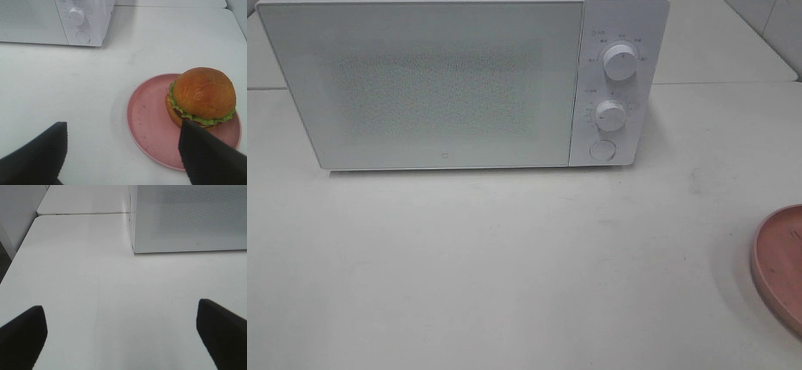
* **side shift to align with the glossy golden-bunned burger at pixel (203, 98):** Right 13 centimeters.
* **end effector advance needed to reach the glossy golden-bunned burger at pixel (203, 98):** 18 centimeters.
